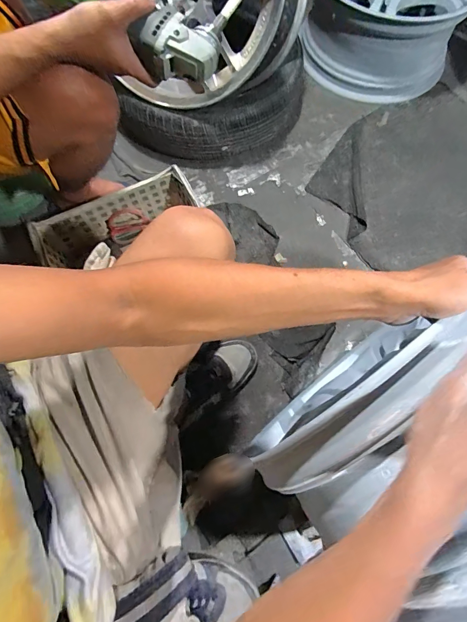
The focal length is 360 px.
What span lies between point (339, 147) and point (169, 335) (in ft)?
2.734

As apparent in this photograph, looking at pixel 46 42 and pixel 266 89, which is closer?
pixel 46 42

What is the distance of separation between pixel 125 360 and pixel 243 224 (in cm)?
54.1

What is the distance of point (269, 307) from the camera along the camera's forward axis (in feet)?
1.037

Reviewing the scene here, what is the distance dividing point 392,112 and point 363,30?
0.753 ft

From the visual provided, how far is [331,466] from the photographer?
14.16 inches

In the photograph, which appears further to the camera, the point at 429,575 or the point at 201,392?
the point at 201,392

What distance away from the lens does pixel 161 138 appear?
33.76 inches

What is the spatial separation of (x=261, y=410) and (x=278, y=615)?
0.458 metres

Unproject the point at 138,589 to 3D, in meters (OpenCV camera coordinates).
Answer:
(-0.090, 0.264, 0.379)

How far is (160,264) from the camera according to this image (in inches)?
12.29

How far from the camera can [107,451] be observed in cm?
40.8

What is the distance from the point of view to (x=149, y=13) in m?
0.383

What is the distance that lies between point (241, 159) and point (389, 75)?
0.493m

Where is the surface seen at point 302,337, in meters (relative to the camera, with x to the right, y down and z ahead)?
(0.147, 0.051, 0.764)

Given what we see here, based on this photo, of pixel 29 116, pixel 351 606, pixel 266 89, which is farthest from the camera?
pixel 266 89

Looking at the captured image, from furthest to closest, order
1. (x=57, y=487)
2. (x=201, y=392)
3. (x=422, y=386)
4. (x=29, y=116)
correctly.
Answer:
(x=201, y=392), (x=29, y=116), (x=57, y=487), (x=422, y=386)

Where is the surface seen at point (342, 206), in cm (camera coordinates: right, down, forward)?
(27.4, -26.6, 86.8)

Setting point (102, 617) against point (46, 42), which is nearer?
point (102, 617)

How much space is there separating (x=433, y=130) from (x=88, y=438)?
43.58 inches

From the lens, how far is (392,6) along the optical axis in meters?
0.794

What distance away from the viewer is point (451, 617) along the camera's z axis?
0.330 metres

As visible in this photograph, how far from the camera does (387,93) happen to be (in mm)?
977
